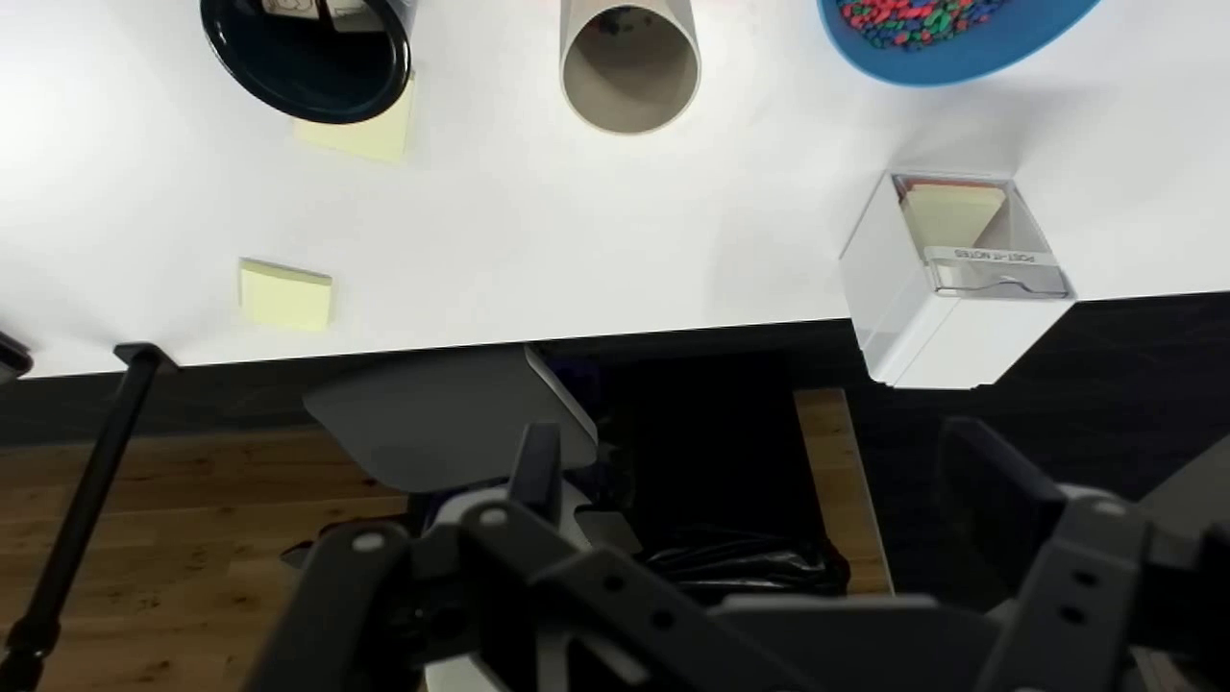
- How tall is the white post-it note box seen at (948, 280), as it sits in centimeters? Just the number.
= 13.9
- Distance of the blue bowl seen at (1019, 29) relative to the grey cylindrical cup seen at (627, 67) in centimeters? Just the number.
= 23.7
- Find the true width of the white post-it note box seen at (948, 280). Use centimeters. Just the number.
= 18.3
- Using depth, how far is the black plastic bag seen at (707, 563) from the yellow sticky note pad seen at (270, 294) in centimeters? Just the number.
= 129.1
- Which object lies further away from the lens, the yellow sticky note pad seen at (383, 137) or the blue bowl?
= yellow sticky note pad
